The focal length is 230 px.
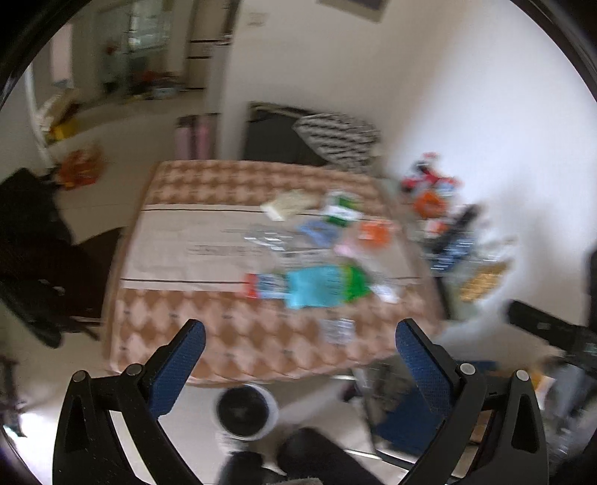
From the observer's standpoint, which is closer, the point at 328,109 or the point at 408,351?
the point at 408,351

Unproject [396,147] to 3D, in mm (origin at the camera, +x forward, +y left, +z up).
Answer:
(1145, -565, 630)

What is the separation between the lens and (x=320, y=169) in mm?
883

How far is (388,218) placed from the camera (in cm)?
81.4

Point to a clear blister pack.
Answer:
(338, 330)

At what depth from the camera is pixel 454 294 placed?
2.211 ft

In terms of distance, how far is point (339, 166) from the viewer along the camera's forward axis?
4.261ft

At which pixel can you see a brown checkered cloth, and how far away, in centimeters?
(224, 336), 44.8 centimeters

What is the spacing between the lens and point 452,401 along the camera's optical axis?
58mm

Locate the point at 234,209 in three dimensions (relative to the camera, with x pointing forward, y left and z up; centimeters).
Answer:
(65.4, 19.3, 13.5)

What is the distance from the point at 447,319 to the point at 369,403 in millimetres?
376

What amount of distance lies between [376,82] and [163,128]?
2424mm

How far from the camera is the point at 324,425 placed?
0.883m

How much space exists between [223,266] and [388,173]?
3.730 feet

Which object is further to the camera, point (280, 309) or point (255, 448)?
point (255, 448)

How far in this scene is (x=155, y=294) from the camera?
0.452 meters

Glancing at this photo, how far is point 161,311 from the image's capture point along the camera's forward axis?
43.6cm

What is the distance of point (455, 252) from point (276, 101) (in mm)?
1315

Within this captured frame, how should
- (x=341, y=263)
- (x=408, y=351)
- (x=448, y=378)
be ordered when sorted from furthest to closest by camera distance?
(x=341, y=263)
(x=408, y=351)
(x=448, y=378)

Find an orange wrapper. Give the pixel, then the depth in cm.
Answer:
(375,231), 69.5 cm
